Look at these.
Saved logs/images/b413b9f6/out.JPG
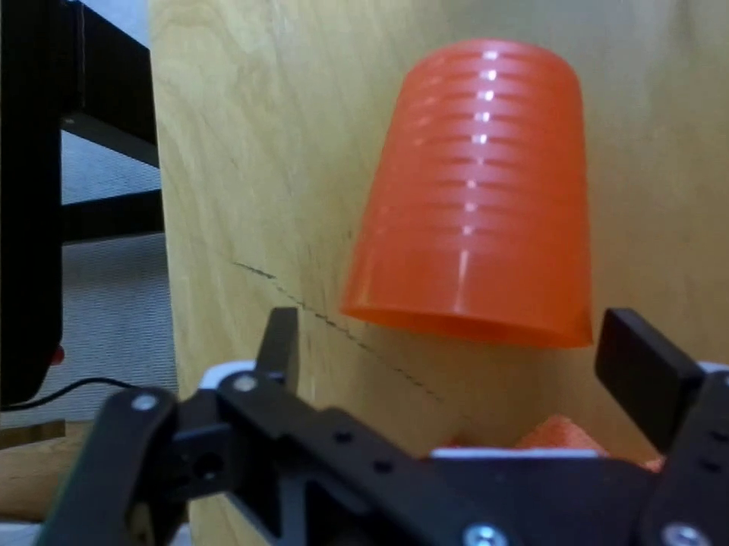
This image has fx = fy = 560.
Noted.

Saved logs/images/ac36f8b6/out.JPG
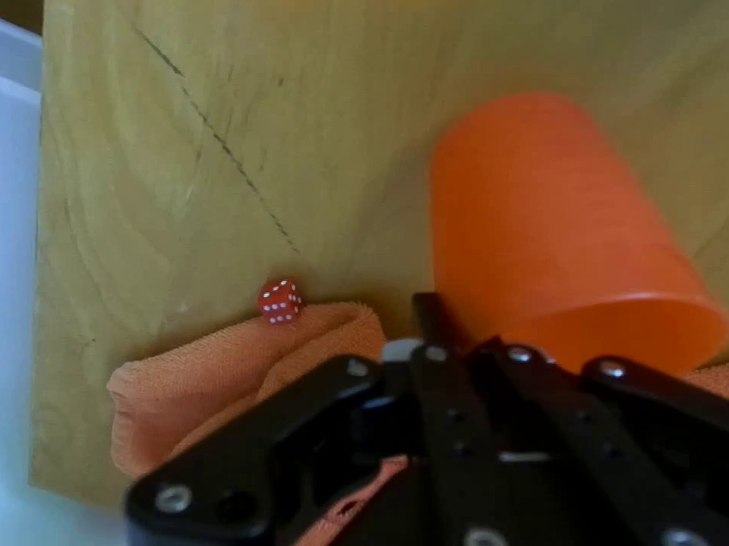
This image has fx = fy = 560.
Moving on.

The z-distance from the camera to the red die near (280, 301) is 24.9 cm.
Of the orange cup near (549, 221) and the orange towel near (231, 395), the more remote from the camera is the orange towel.
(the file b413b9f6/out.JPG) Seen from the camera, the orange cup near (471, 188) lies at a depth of 14.8 cm.
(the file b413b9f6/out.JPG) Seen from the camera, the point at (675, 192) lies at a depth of 19.4 cm.
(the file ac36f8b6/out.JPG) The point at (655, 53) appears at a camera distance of 18.8 cm.
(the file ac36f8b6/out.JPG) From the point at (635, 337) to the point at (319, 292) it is 13.5 cm.
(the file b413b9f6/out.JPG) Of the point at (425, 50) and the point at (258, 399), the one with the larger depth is the point at (425, 50).
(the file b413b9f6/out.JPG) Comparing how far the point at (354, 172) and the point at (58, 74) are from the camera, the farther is the point at (58, 74).
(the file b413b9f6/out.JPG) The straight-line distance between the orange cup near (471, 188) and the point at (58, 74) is 42.3 cm.
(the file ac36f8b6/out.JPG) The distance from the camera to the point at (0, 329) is 54.3 cm.
